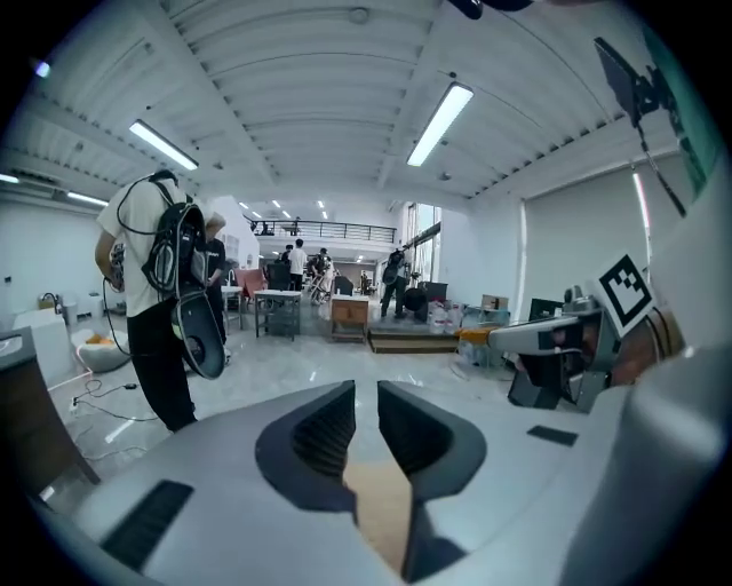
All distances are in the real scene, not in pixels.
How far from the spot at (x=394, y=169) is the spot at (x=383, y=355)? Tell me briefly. roughly 3.16 m
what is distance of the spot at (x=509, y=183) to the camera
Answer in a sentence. The camera is 2.10 m from the spot at (x=509, y=183).
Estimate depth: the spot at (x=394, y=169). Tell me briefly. About 2.65 m.
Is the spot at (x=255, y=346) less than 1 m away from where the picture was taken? No.
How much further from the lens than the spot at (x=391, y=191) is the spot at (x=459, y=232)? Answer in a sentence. The gap is 0.76 m.
